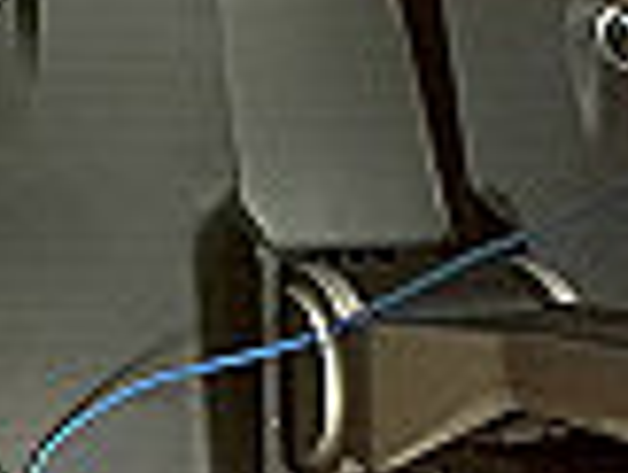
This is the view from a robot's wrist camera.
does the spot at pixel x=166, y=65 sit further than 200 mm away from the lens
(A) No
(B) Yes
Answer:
B
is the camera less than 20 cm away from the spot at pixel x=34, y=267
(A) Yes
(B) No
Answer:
B
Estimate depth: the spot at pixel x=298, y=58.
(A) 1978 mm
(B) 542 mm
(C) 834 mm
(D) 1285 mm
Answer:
B
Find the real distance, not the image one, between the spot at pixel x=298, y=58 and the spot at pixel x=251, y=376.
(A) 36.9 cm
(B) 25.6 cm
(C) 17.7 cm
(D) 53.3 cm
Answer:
B
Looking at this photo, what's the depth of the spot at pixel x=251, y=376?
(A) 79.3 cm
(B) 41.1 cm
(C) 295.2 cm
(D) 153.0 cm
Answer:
B
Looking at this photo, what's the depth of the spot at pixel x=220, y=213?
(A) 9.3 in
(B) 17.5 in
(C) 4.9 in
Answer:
B
